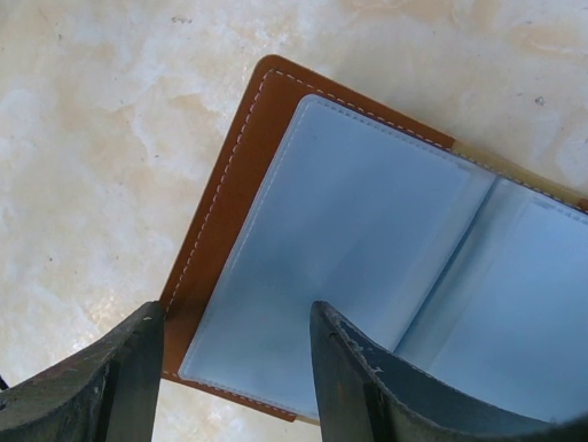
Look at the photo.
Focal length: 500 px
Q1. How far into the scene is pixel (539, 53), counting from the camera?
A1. around 14.8 cm

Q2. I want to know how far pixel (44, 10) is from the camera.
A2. around 21.1 cm

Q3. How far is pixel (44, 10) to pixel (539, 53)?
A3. around 19.4 cm

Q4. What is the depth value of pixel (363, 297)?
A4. around 15.0 cm

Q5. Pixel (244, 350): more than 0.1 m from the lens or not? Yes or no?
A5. yes

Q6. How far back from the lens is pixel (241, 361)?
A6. around 15.3 cm

